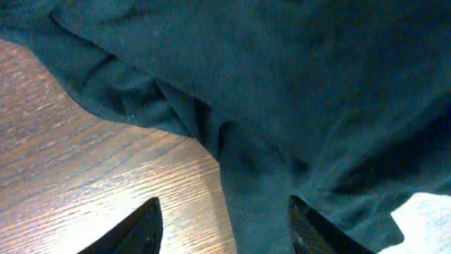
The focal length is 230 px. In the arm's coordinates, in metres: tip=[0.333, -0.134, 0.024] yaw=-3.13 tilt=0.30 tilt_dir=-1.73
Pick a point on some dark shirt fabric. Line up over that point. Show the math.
Dark shirt fabric: at (303, 84)
Spot straight below the gripper: (221, 179)
Gap right in the picture: about 0.044 m
Gap up in the picture: about 0.052 m
Picture right, in the arm's axes = (cos(yaw), sin(yaw)) = (cos(-3.13), sin(-3.13)) = (-1.000, -0.012)
Picture up, in the arm's axes = (-sin(yaw), cos(yaw)) = (0.012, -1.000)
Move = gap right * picture right + gap up * picture up = 0.044 * (-1.000, -0.012) + 0.052 * (0.012, -1.000) = (-0.043, -0.053) m
Target = tip + move = (0.333, -0.134) + (-0.043, -0.053) = (0.290, -0.187) m
Distance to move = sqrt((-0.043)^2 + (-0.053)^2) = 0.068 m
Lined up before moving (within 0.02 m)? 0.068 >= 0.02, so no
